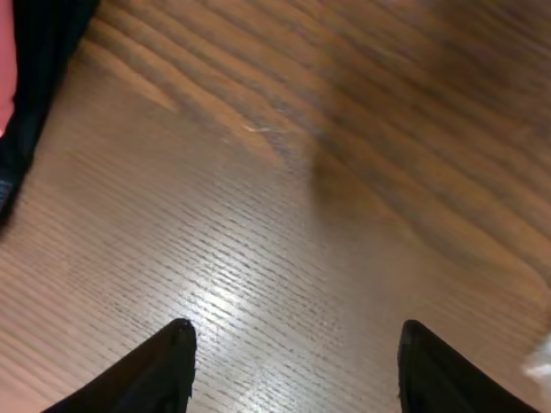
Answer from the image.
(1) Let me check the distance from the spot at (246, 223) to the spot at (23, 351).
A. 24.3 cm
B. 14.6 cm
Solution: B.
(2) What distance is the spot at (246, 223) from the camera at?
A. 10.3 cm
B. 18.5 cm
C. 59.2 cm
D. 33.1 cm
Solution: B.
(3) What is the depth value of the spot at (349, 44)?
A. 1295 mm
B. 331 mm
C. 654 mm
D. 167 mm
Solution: D.
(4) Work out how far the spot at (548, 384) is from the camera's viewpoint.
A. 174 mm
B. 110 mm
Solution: A.
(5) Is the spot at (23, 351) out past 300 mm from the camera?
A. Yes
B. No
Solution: B.
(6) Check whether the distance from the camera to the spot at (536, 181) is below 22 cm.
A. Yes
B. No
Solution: A.
